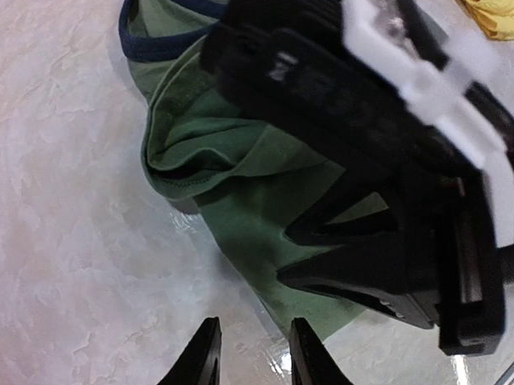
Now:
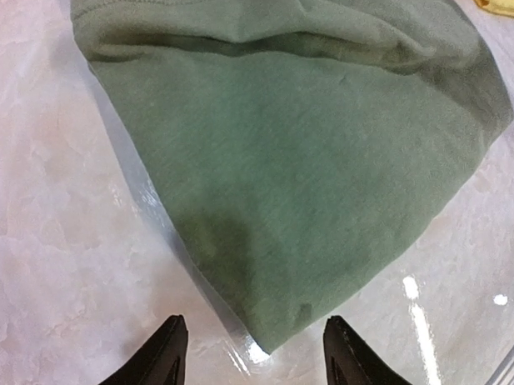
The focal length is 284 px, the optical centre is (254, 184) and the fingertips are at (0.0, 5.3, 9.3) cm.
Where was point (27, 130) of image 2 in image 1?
[106, 187]
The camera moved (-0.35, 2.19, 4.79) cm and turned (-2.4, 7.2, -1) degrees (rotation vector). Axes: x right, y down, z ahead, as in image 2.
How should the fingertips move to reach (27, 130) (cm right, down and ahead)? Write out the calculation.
Same point in image 1: (106, 187)
Lens distortion: too large to triangulate
Depth by eye ≈ 11.6 cm
Right of the camera ≈ -12.1 cm
Down from the camera ≈ -2.9 cm
Offset = (right, down, depth) − fingertips = (-12.1, -2.9, 11.6) − (0.0, 5.3, 9.3) = (-12.1, -8.2, 2.3) cm
Between the fingers? no
